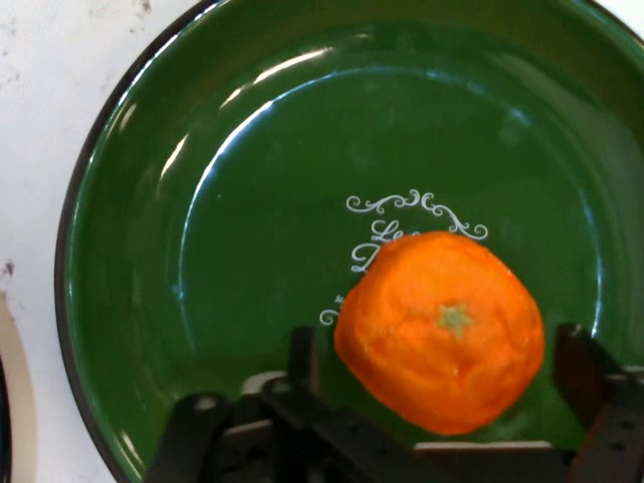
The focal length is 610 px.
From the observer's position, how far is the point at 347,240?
0.757 ft

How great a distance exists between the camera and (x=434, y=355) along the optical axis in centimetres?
17.9

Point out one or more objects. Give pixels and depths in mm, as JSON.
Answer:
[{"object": "orange", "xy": [440, 330], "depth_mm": 180}, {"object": "dark green plate", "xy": [243, 192], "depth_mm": 233}]

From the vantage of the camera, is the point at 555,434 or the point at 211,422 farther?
the point at 555,434

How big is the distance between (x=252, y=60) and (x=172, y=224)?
2.75 inches

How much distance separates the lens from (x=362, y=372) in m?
0.19

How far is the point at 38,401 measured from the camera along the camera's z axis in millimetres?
223

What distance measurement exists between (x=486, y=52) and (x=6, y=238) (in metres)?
0.20

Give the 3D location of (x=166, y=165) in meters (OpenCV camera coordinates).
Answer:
(-0.059, -0.028, 0.229)

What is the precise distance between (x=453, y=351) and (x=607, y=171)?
10.2 centimetres

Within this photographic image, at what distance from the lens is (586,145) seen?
231 mm

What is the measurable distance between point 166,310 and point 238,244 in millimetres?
36

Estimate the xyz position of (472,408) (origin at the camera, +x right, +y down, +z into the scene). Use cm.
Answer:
(4.3, 4.9, 17.8)

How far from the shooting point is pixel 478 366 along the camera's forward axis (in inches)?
6.98

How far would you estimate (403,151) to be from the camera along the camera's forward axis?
0.24 m

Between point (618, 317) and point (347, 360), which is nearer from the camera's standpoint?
point (347, 360)

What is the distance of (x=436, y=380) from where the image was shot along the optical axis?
0.585 feet

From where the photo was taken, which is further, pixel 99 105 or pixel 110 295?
pixel 99 105
